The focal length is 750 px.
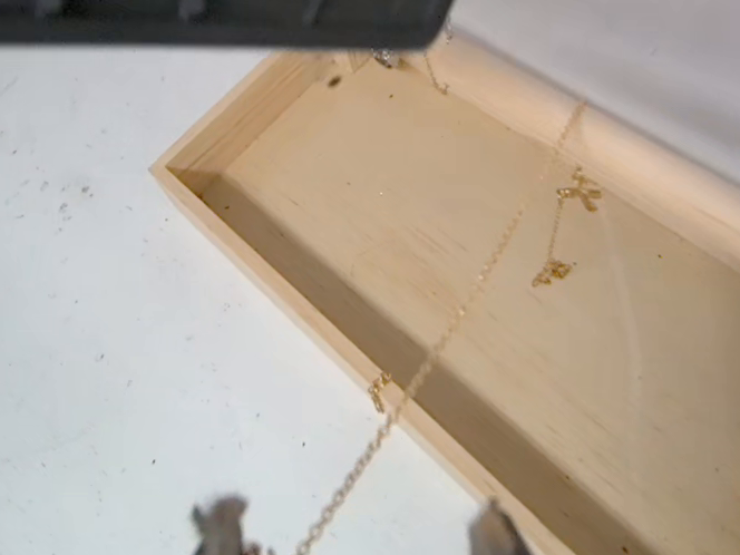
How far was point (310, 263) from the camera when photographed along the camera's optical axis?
0.374 m

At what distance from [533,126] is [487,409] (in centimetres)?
14.5

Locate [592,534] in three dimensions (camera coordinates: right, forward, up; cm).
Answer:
(8.3, 30.8, -8.6)

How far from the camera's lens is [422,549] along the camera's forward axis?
31.9 centimetres

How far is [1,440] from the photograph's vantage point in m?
0.367

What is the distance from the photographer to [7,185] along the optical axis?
0.431 meters

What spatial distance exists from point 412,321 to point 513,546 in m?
0.262

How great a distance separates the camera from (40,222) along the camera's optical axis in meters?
0.415

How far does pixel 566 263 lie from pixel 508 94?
14.7 cm

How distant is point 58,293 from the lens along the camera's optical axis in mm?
394

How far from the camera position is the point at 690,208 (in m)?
0.199

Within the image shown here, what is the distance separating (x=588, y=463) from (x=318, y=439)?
4.39 inches

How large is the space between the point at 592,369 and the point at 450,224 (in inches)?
3.48

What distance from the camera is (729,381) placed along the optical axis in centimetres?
32.1

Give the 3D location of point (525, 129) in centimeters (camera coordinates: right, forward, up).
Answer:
(4.7, 22.3, 4.2)

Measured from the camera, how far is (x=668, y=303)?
33.7 cm

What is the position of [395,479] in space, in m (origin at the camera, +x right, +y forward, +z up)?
(0.010, 0.331, -0.074)
